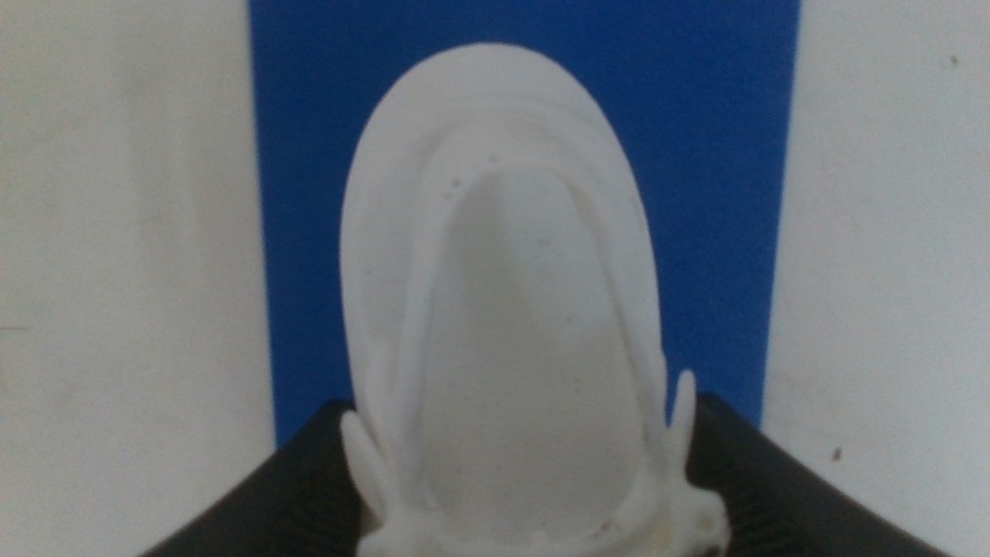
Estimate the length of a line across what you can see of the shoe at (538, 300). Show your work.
Physical size ≈ 6.1 cm
Endpoints: (344, 302), (656, 300)
Size in the image = sqrt((656 - 344)^2 + (302 - 300)^2) = 312 px
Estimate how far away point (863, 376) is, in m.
0.145
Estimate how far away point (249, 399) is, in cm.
15.5
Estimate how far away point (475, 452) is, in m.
0.118
